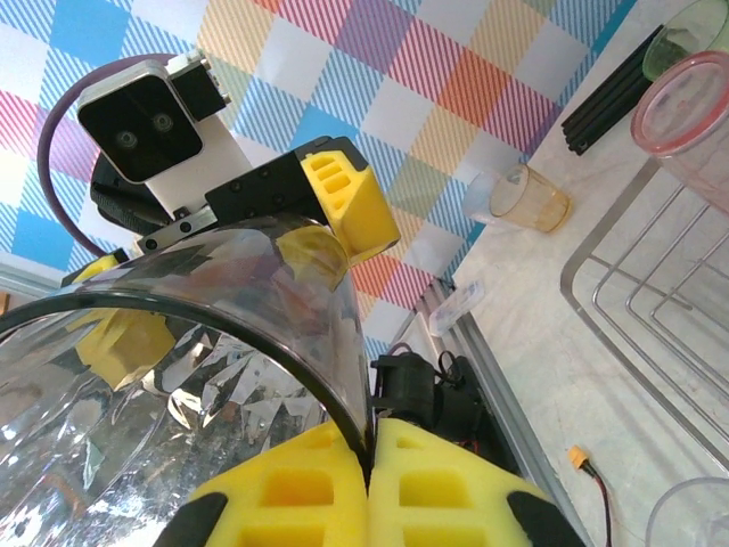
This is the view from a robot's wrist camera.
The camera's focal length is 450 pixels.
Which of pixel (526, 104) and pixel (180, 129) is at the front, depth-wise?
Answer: Pixel (180, 129), I think.
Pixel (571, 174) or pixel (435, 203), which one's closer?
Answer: It's pixel (571, 174).
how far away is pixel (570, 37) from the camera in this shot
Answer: Around 66.2 centimeters.
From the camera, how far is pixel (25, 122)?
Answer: The camera is 64.7 centimeters from pixel (25, 122).
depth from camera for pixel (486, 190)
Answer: Approximately 61.1 centimeters.
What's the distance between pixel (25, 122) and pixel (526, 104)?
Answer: 75.5 centimeters or so.
